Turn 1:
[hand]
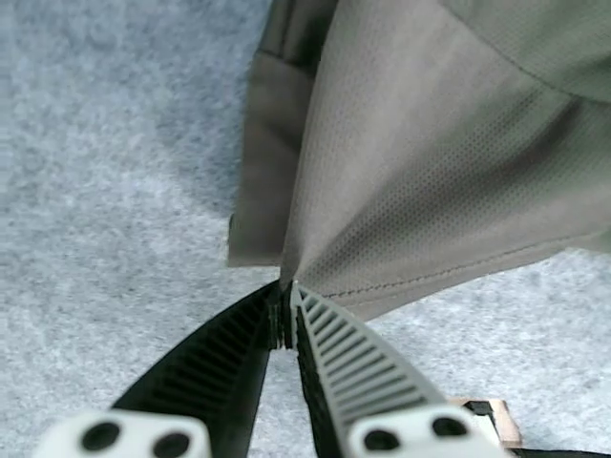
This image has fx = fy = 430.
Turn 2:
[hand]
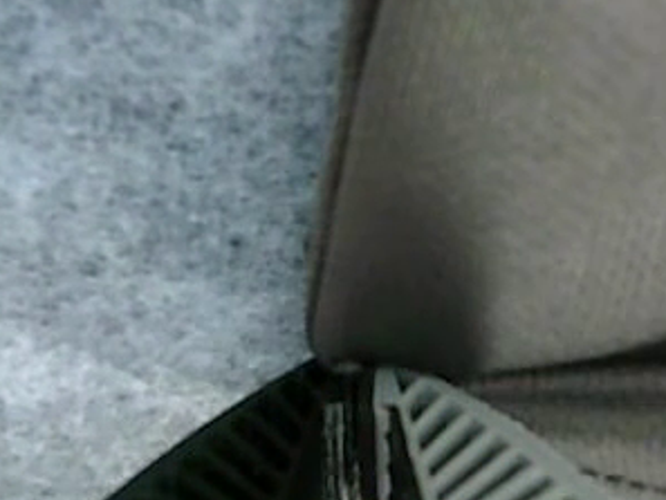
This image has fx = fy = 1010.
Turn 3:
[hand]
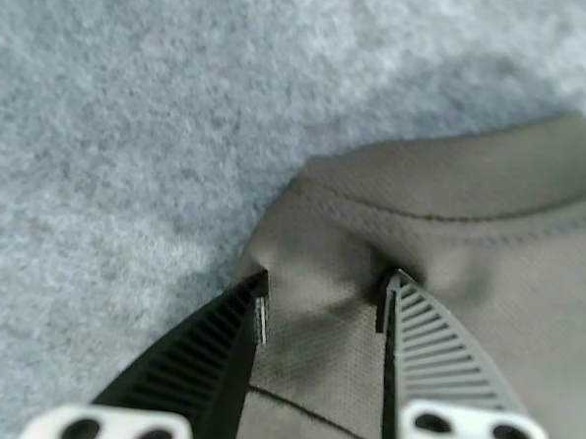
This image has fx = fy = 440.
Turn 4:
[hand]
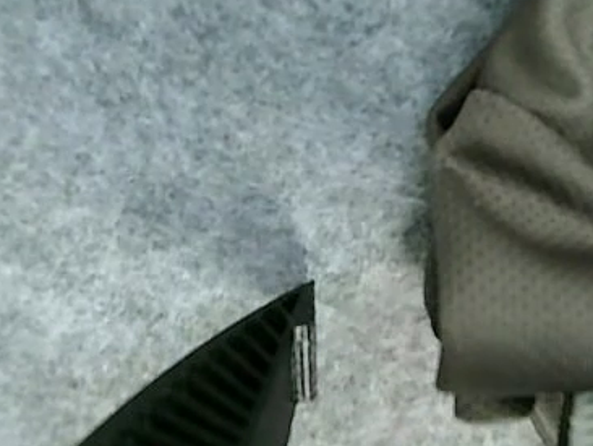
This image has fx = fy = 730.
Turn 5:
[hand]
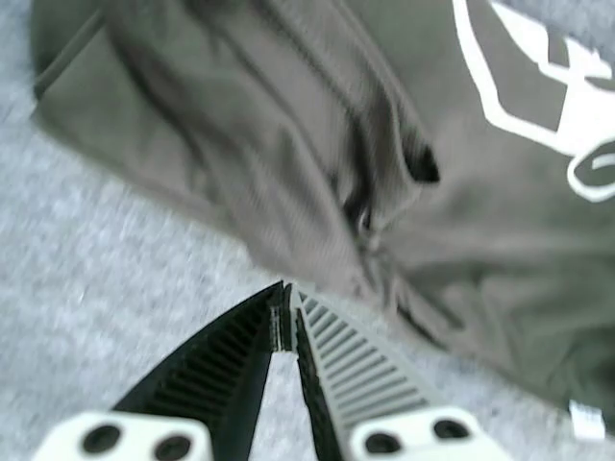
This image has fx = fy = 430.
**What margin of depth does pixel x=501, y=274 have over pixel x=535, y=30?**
It's 33 millimeters deeper.

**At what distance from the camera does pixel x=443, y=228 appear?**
About 179 millimeters.

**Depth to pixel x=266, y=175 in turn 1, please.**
I'd say 165 millimeters.

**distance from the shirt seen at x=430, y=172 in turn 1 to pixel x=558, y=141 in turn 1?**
Roughly 48 millimeters.

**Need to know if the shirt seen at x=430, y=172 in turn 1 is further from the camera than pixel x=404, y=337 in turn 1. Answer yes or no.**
No

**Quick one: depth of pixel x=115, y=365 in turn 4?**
The camera is 134 millimeters from pixel x=115, y=365 in turn 4.

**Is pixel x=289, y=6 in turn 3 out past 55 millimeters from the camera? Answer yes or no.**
Yes

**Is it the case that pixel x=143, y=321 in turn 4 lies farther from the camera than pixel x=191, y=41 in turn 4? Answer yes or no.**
Yes

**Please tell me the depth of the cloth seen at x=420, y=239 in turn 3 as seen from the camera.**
Maybe 116 millimeters.

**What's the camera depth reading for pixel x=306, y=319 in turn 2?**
I'd say 116 millimeters.

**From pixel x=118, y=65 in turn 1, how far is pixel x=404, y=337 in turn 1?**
Approximately 177 millimeters.

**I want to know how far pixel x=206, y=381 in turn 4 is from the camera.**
I'd say 103 millimeters.

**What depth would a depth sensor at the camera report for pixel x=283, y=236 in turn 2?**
About 110 millimeters from the camera.

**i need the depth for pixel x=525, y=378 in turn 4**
It's 106 millimeters away.

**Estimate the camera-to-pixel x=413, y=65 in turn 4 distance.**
That's 108 millimeters.

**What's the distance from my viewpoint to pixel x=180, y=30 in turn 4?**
Estimated at 109 millimeters.

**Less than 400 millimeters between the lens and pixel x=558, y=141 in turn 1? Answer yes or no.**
Yes

